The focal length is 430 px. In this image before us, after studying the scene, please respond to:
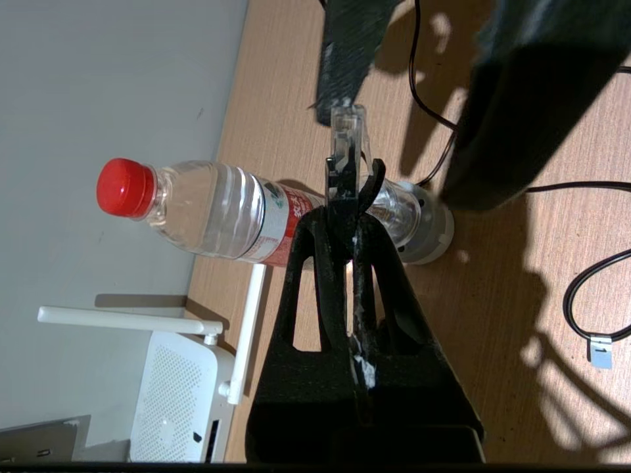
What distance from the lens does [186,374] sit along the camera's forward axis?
441 mm

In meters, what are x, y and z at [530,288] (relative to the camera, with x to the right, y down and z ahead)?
(0.144, 0.035, 0.291)

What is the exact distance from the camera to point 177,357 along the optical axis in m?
0.454

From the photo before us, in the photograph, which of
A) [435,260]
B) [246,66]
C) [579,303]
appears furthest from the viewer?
[246,66]

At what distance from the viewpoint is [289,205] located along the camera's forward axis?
31.6cm

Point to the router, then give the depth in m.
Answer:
(169, 400), 0.452 m

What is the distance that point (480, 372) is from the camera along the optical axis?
0.303 m

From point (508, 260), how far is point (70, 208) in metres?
0.401

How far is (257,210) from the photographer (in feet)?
0.956

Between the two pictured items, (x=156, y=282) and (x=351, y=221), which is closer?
(x=351, y=221)

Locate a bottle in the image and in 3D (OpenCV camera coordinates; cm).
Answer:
[208, 207], at (-6.8, -1.8, 26.8)

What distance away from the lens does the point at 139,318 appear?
1.328ft

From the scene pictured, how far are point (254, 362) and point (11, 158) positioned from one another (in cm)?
29.8

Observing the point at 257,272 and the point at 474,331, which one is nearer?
the point at 474,331

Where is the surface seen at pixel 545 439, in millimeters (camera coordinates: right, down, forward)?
(145, 129, 273)

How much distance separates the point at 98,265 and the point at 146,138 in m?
0.148

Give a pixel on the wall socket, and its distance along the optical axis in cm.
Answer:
(31,439), 39.9 cm

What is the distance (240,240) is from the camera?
11.33 inches

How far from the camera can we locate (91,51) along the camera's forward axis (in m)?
0.423

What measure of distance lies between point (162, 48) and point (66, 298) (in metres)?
0.293
